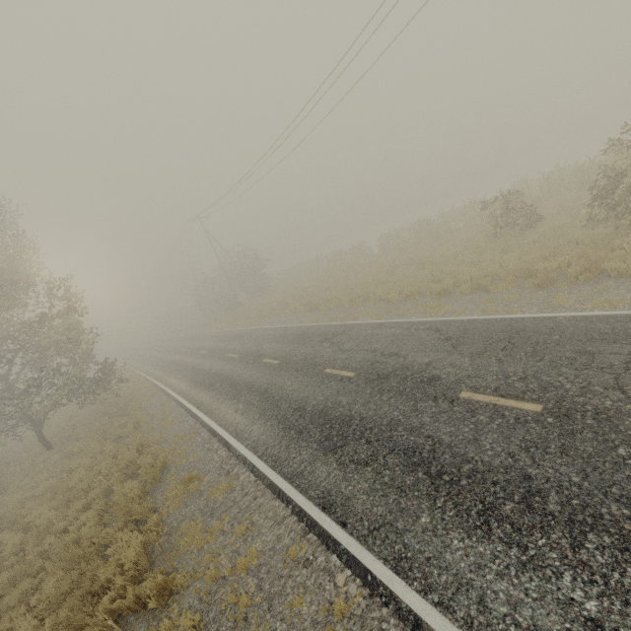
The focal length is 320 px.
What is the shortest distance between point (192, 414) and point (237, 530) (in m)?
7.84

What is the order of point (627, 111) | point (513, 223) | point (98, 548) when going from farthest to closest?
1. point (627, 111)
2. point (513, 223)
3. point (98, 548)

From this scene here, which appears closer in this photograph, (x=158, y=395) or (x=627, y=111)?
(x=158, y=395)

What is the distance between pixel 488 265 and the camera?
509 inches

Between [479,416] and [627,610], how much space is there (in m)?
3.05

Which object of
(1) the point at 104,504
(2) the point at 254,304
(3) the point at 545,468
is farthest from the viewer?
(2) the point at 254,304

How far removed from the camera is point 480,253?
15219 millimetres

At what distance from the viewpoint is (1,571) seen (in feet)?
28.5

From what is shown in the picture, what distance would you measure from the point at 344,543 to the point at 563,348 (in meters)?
5.80

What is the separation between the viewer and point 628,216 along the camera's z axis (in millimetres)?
10367

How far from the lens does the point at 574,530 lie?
12.2 ft

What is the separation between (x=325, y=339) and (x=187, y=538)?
8.55m

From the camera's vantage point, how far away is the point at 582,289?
8.81m

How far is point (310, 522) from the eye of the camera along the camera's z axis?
224 inches

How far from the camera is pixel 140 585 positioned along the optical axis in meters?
6.08

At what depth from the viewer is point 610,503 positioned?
379cm

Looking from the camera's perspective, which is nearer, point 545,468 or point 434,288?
point 545,468

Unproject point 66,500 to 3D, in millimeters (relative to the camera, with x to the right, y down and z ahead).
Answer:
(-8341, 6194, 10570)

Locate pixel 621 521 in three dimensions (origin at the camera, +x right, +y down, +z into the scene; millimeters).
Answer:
(3495, 2347, 3602)

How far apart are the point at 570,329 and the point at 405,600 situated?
6.48m

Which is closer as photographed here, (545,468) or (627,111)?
(545,468)

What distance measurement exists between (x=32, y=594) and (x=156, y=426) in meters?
6.91
